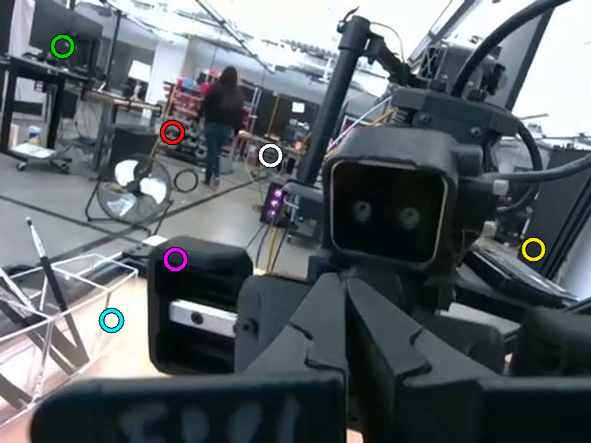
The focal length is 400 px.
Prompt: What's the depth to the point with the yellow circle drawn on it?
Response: The camera sees the point with the yellow circle drawn on it at a depth of 3.64 m.

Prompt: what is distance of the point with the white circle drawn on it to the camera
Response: Looking through the camera, the point with the white circle drawn on it is about 5.13 m away.

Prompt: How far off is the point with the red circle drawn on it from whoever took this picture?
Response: The depth of the point with the red circle drawn on it is 4.85 m.

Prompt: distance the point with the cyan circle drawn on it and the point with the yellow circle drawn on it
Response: Going straight from the point with the cyan circle drawn on it to the point with the yellow circle drawn on it covers 4.02 m.

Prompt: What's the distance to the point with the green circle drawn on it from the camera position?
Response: Looking through the camera, the point with the green circle drawn on it is about 3.50 m away.

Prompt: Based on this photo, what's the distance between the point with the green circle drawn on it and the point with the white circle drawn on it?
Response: The distance separating the point with the green circle drawn on it and the point with the white circle drawn on it is roughly 2.44 m.

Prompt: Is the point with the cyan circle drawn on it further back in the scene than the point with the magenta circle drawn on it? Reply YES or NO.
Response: YES.

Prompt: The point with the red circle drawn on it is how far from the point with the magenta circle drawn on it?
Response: The vector from the point with the magenta circle drawn on it to the point with the red circle drawn on it has a length of 5.01 m.

